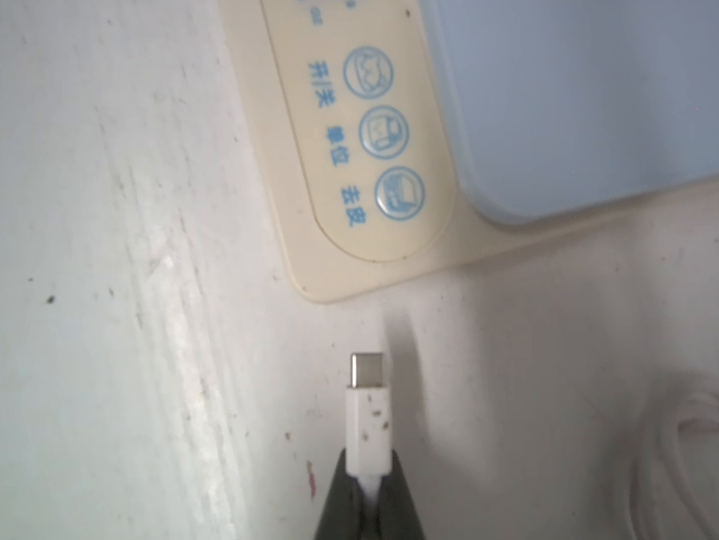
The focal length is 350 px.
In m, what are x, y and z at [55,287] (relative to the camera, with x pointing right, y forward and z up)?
(-0.084, 0.099, -0.004)

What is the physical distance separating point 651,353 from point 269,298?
121 mm

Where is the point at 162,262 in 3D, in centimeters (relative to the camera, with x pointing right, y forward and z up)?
(-5.6, 10.1, 0.2)

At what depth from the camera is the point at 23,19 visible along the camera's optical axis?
101mm

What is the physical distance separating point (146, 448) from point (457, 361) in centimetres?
9.2

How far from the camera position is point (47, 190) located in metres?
0.100

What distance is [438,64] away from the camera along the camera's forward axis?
9.1 cm

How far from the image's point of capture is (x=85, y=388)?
9.9 centimetres

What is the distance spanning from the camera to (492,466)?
0.353 ft

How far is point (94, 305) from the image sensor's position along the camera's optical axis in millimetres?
100

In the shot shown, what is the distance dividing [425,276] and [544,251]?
0.127ft

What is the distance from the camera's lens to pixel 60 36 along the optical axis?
101 millimetres

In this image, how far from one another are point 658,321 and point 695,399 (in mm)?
26

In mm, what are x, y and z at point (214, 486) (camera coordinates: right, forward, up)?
(-41, 101, -57)

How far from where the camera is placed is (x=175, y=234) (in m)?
0.102

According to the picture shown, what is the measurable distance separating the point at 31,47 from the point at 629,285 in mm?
190

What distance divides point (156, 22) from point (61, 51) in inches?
1.06

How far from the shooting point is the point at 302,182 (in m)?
0.099
